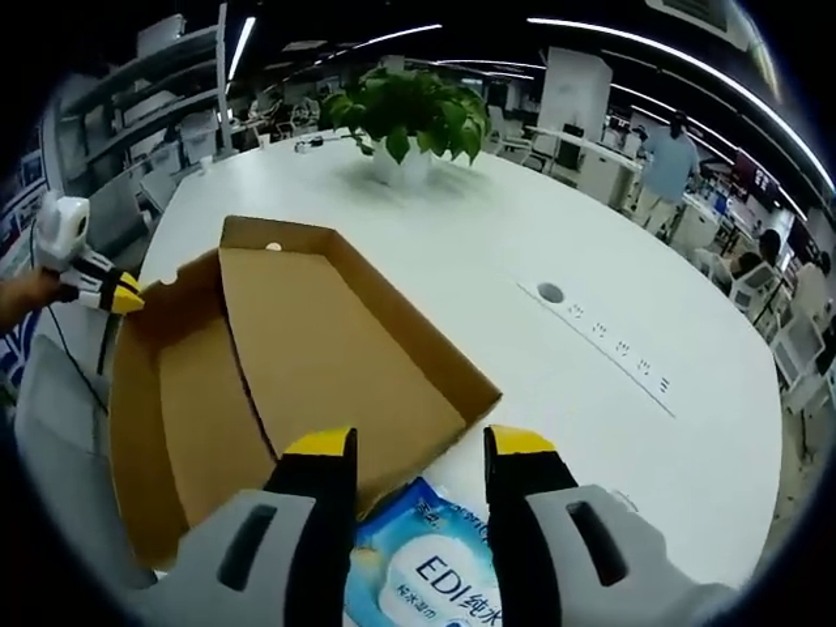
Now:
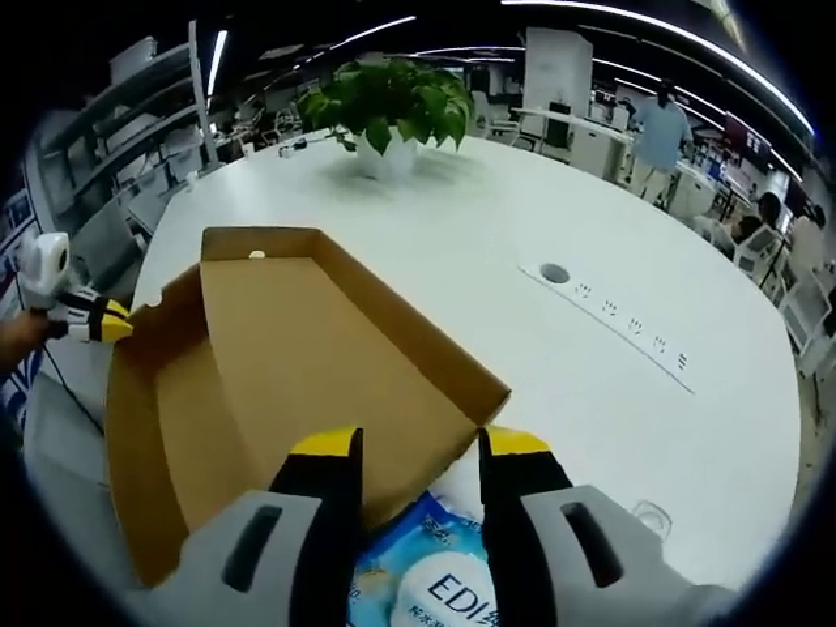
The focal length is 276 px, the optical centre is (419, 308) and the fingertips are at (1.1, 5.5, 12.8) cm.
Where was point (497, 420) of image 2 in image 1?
[492, 420]
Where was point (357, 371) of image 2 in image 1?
[365, 365]
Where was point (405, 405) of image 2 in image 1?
[407, 399]
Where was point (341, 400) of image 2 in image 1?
[348, 395]
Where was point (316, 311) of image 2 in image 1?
[329, 307]
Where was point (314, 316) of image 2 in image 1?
[327, 311]
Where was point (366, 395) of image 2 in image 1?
[370, 392]
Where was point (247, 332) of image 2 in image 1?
[266, 319]
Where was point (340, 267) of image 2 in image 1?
[353, 268]
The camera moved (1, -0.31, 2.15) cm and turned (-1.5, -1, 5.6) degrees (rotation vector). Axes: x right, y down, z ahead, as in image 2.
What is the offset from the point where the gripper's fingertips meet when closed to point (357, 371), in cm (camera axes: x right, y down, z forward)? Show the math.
Same point in image 1: (365, 365)
Lens distortion: small
Without the rotation = (365, 365) rotated by (1.5, 1, -5.6) degrees = (376, 362)
Disparity in x = 376 − 357 = 19 px
Pixels from centre = 376 − 419 = -43 px
Depth = (focal length × move right − pixels from centre × move ahead) ÷ disparity = (276 × 1 − (-43) × 2.15) ÷ 19 = (276 − (-92.45)) ÷ 19 = 368.45 ÷ 19 = 19.4 cm
Right of the camera ≈ -4.6 cm
Down from the camera ≈ 4.6 cm
From the fingertips = (right, down, depth) − fingertips = (-4.6, 4.6, 19.4) − (1.1, 5.5, 12.8) = (-5.7, -0.9, 6.6) cm
Between the fingers? no
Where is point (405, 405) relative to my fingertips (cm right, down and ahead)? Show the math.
Same point in image 1: (407, 399)
Lens distortion: small
Without the rotation = (407, 399) rotated by (1.5, 1, -5.6) degrees = (420, 392)
Disparity in x = 420 − 405 = 15 px
Pixels from centre = 420 − 419 = 1 px
Depth = (focal length × move right − pixels from centre × move ahead) ÷ disparity = (276 × 1 − 1 × 2.15) ÷ 15 = (276 − 2.15) ÷ 15 = 273.85 ÷ 15 = 18.3 cm
Right of the camera ≈ -1.0 cm
Down from the camera ≈ 6.7 cm
From the fingertips = (right, down, depth) − fingertips = (-1.0, 6.7, 18.3) − (1.1, 5.5, 12.8) = (-2.1, 1.2, 5.5) cm
Between the fingers? no
